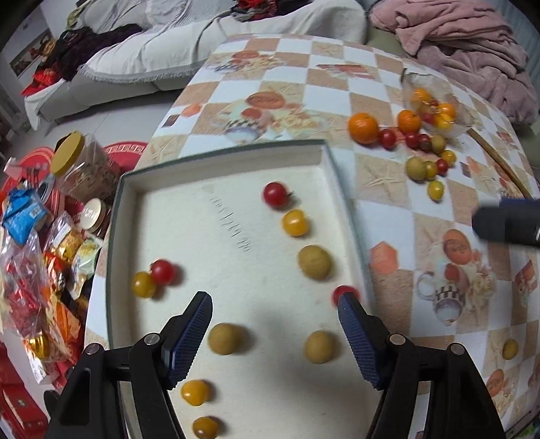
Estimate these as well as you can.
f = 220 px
How far into the scene is the shallow tray at [226, 158], counting from the camera?
A. 7.4 cm
B. 12.3 cm
C. 20.3 cm
-> C.
Estimate the distance between the camera and the table at [388, 192].
A. 21.0 cm
B. 31.5 cm
-> A.
I'd like the distance from the camera to the spot at pixel [162, 258].
A. 18.6 cm
B. 153.6 cm
C. 37.6 cm
D. 76.0 cm
-> A.
please estimate depth for the spot at pixel [256, 402]
A. 26.9 cm
B. 13.3 cm
-> B.
What's the camera depth reading for the spot at pixel [328, 138]?
A. 24.1 cm
B. 13.2 cm
C. 7.2 cm
D. 44.0 cm
-> A.
Looking at this photo, is the spot at pixel [164, 69] or the spot at pixel [97, 250] farther from where the picture was taken?
A. the spot at pixel [164, 69]
B. the spot at pixel [97, 250]
-> A.
Along the viewing direction, how far away is the spot at pixel [261, 175]?
A. 21.9 cm
B. 40.9 cm
-> A.
Please tell me the depth of the spot at pixel [231, 300] as seen from the camera.
A. 10.7 cm
B. 26.7 cm
C. 16.9 cm
D. 6.8 cm
-> C.
